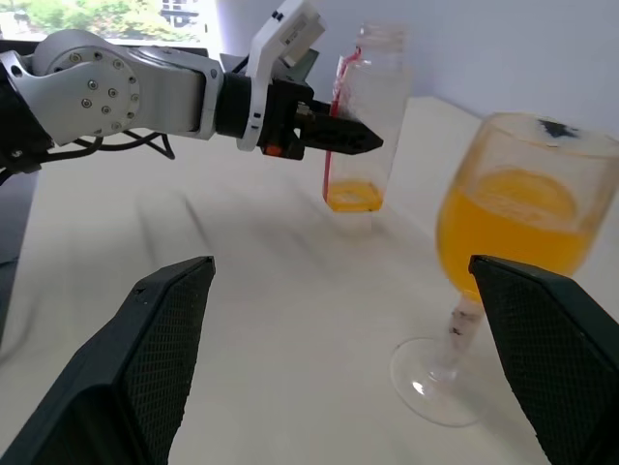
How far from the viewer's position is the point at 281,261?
13.29 inches

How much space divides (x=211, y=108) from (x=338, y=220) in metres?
0.17

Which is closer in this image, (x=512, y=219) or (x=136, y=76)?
(x=512, y=219)

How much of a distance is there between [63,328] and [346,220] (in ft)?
0.86

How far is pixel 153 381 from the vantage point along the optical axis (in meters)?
0.07

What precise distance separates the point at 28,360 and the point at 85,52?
194 mm

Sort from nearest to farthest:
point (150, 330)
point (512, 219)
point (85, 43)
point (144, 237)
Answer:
point (150, 330)
point (512, 219)
point (85, 43)
point (144, 237)

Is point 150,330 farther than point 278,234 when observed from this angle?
No

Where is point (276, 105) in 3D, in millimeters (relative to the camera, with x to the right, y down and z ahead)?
(-22, -96, 285)

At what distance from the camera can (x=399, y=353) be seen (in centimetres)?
26.4

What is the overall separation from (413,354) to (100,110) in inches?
10.49

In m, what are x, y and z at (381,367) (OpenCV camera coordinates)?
(0.051, 0.090, 0.254)

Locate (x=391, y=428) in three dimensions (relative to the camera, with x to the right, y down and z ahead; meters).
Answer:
(0.050, 0.115, 0.222)

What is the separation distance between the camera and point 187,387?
82mm

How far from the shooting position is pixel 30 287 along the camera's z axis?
281 mm

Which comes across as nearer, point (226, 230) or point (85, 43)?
point (85, 43)

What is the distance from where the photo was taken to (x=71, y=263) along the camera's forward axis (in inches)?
12.06

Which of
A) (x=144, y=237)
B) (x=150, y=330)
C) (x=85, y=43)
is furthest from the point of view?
(x=144, y=237)

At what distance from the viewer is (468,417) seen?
0.23 m

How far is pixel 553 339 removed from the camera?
7.0 centimetres

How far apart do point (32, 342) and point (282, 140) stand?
0.732ft

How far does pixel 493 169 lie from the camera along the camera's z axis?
0.512ft

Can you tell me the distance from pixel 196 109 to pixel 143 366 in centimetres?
24.5
